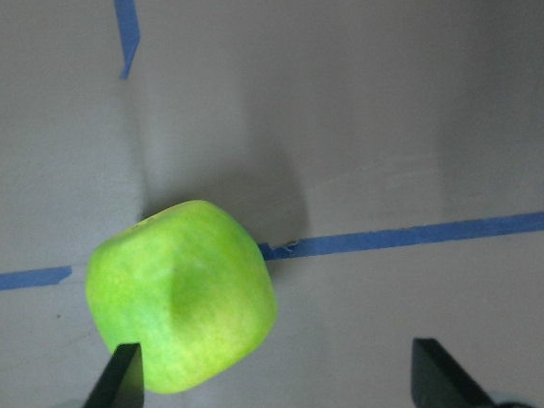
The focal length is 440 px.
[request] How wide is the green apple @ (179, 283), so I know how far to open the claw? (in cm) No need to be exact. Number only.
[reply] 7
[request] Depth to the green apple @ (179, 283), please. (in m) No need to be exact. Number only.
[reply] 0.17
